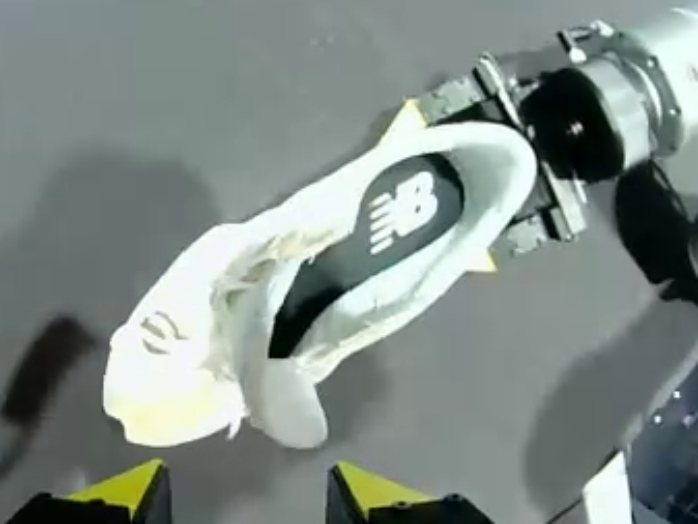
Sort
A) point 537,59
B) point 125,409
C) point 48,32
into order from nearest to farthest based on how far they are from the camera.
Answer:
point 125,409
point 48,32
point 537,59

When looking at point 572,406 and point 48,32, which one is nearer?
point 48,32

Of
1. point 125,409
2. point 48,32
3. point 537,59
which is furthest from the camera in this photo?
point 537,59

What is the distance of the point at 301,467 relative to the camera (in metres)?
0.30

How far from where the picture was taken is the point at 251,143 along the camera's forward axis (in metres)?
0.29

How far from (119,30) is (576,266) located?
1.396 ft

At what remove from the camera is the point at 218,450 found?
287 mm

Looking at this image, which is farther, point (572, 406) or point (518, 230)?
point (572, 406)

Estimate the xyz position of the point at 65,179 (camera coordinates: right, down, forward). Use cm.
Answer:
(-19.8, -6.5, 26.2)

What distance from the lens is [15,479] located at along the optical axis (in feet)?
0.80

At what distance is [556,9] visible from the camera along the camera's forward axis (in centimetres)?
36.2

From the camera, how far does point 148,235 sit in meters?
0.28

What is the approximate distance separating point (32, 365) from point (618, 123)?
0.41 m

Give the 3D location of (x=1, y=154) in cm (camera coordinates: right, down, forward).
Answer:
(-25.5, -9.1, 24.8)

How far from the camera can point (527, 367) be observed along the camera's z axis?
1.141 ft

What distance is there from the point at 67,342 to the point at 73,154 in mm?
138

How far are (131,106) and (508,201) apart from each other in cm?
25.5

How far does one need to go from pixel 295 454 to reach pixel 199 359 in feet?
0.42

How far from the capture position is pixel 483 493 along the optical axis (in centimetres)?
34.1

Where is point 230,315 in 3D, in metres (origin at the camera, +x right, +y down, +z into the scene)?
(-0.060, 0.027, 0.218)

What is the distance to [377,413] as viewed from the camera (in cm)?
31.6

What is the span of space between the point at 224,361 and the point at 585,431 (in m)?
0.36

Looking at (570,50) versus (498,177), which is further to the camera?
(570,50)
